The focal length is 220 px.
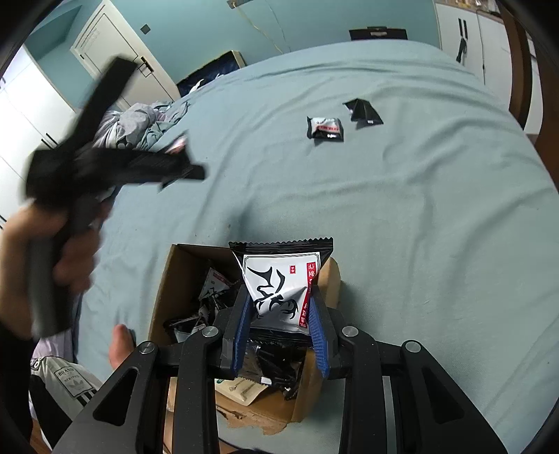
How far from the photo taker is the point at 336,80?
0.406 m

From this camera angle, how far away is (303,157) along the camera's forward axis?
31.5 cm

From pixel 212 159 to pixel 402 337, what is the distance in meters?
0.435

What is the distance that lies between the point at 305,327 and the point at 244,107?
0.563 m

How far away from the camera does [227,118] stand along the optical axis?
1.613 feet

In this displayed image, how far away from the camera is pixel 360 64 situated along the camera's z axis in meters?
0.413

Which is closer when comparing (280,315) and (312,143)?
(280,315)

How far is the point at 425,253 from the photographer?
0.610 feet

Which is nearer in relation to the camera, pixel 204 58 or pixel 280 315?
pixel 280 315

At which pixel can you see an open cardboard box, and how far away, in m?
(168, 279), 0.212 m

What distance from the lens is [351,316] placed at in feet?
0.631

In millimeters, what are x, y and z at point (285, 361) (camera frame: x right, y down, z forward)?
(5, 89, 135)

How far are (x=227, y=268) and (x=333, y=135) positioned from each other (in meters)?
0.249

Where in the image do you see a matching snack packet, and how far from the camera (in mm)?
(283, 279), 109 mm

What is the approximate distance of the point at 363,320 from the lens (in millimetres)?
186

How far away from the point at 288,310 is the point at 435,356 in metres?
0.164

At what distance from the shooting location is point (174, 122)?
679 mm

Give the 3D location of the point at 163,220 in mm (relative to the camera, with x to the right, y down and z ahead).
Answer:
(-227, -31, 382)

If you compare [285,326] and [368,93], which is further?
[368,93]
